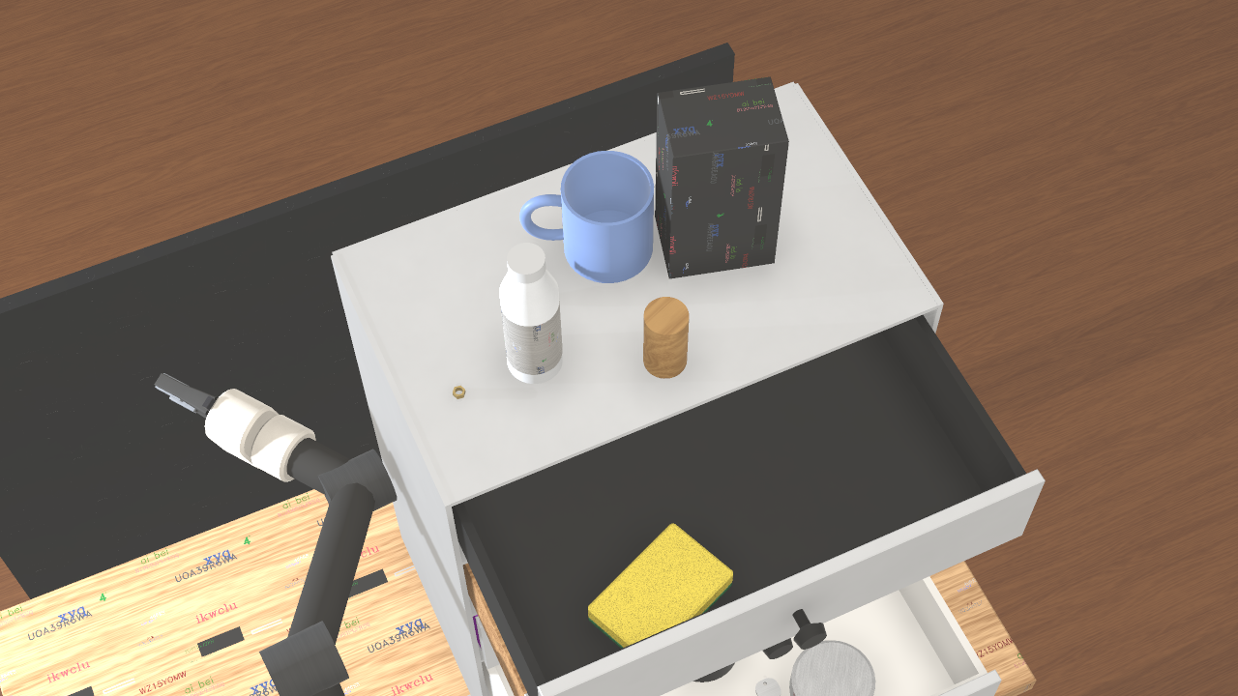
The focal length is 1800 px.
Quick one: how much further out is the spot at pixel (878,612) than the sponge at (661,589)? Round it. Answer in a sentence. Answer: The gap is 0.4 meters.
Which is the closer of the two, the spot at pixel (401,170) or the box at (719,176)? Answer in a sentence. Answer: Pretty sure it's the box at (719,176).
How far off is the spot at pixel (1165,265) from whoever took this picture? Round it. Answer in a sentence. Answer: Its depth is about 3.4 meters.
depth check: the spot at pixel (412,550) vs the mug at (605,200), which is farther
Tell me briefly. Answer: Farther: the spot at pixel (412,550)
